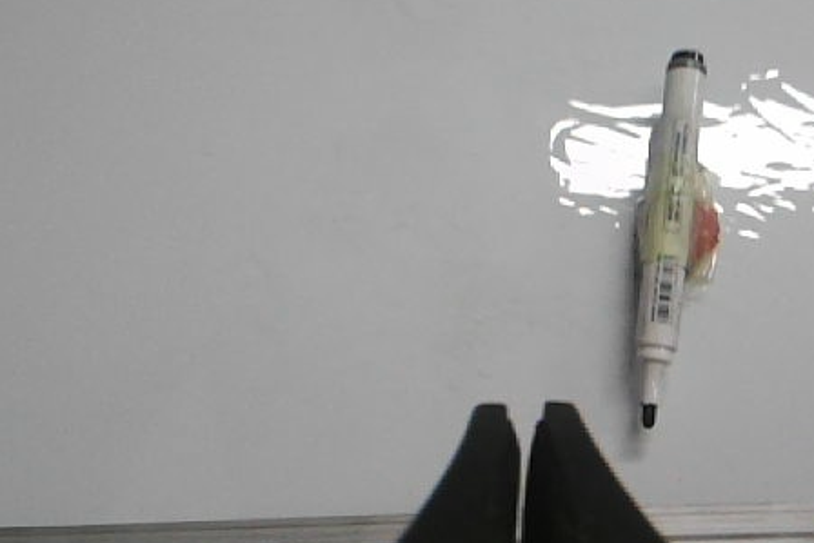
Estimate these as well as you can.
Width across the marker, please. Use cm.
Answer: about 1.9 cm
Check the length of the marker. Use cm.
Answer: about 13.7 cm
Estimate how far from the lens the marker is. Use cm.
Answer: about 31.4 cm
